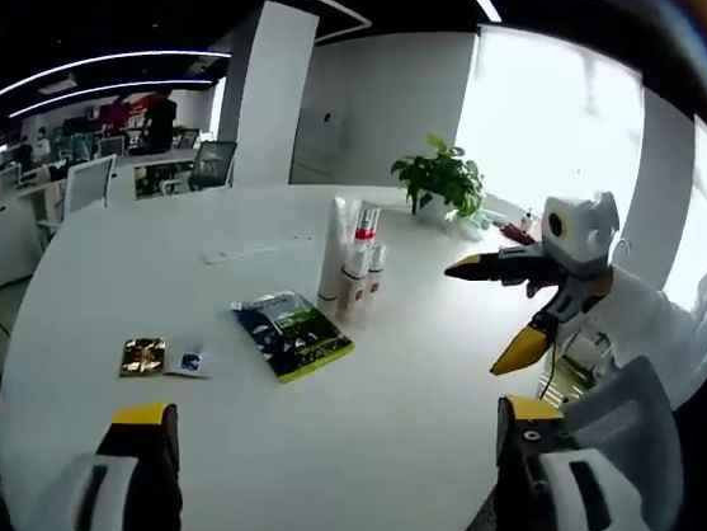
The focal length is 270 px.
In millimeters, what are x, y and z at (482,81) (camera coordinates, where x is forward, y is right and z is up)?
(1939, 1287, 1812)

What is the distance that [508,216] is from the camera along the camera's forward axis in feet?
6.893

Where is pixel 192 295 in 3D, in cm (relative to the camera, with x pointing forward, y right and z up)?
(37.5, -26.1, -4.5)

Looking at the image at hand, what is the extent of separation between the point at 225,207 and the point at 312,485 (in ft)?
2.629

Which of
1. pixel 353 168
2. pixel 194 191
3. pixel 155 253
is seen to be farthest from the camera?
pixel 353 168

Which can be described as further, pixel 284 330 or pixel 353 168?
pixel 353 168

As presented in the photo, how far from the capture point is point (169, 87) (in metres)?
3.784

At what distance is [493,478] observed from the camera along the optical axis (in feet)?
0.645

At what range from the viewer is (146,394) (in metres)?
0.205

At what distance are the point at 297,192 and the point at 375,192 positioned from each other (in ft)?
1.614

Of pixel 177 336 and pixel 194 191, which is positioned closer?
pixel 177 336

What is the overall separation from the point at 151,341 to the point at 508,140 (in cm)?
270.7

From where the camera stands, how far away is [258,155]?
2639 millimetres

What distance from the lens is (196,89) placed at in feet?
14.036

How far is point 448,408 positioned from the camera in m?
0.288

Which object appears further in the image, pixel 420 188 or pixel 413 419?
pixel 420 188

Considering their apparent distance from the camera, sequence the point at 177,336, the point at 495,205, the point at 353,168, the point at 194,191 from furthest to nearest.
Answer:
the point at 353,168
the point at 495,205
the point at 194,191
the point at 177,336

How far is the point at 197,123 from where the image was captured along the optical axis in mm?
4697

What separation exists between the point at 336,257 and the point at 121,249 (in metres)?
0.512

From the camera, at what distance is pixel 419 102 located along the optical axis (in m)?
2.396

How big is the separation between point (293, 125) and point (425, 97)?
4.897 feet

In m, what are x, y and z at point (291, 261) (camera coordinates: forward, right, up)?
(0.541, -0.128, 0.010)

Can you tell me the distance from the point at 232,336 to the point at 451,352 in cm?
32.6
